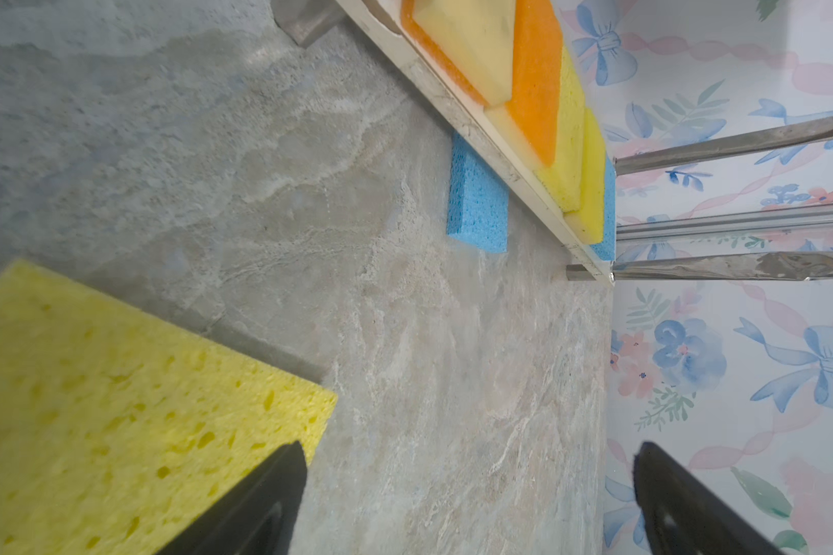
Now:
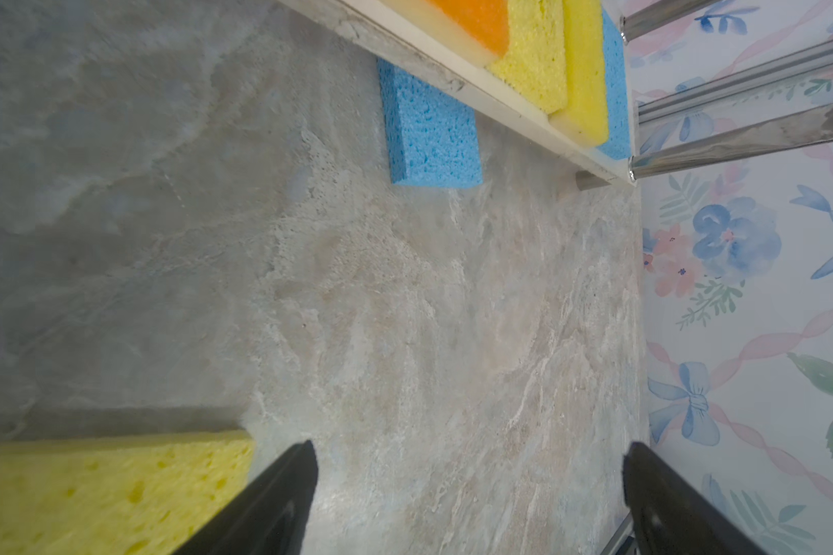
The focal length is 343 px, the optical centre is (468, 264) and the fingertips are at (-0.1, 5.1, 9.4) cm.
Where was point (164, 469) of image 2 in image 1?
[286, 392]
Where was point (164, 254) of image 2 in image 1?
[311, 240]
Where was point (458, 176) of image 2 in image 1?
[491, 241]
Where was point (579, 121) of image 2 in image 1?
[584, 222]
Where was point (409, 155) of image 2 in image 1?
[465, 216]
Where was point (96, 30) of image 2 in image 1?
[315, 93]
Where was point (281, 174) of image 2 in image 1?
[384, 207]
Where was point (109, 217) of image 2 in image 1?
[290, 206]
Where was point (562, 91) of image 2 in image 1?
[576, 198]
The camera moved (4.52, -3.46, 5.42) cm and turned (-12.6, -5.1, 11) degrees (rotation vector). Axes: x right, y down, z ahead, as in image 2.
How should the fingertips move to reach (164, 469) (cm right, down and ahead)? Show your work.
Match in image 1: (286, 392)
Lens distortion: small
With the camera's turn undone = (286, 392) rotated by (12.6, 5.1, -11) degrees = (351, 334)
Parallax in x = 351 - 164 = 187 px
Pixels from centre = 351 - 468 = -117 px
Depth = (focal length * move right - pixels from centre * move ahead) / parallax = (343 * 4.52 - (-117) * 5.42) / 187 = (1550.36 - (-634.14)) / 187 = 2184.5 / 187 = 11.7 cm
Right of the camera: about -10.4 cm
Down from the camera: about 6.5 cm
From the fingertips = (right, down, depth) - fingertips = (-10.4, 6.5, 11.7) - (-0.1, 5.1, 9.4) = (-10.3, 1.4, 2.3) cm
Would closing now pinch that exact spot? no
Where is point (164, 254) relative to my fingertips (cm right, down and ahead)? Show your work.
Match in image 1: (311, 240)
Lens distortion: small
With the camera's turn undone = (311, 240) rotated by (12.6, 5.1, -11) degrees = (334, 193)
Parallax in x = 334 - 164 = 170 px
Pixels from centre = 334 - 468 = -134 px
Depth = (focal length * move right - pixels from centre * move ahead) / parallax = (343 * 4.52 - (-134) * 5.42) / 170 = (1550.36 - (-726.28)) / 170 = 2276.64 / 170 = 13.4 cm
Right of the camera = (x - centre x) * depth / focal length = (164 - 468) * 13.4 / 343 = -11.9 cm
Down from the camera = (y - centre y) * depth / focal length = (254 - 264) * 13.4 / 343 = -0.4 cm
From the fingertips = (right, down, depth) - fingertips = (-11.9, -0.4, 13.4) - (-0.1, 5.1, 9.4) = (-11.8, -5.5, 4.0) cm
Would closing now pinch that exact spot? no
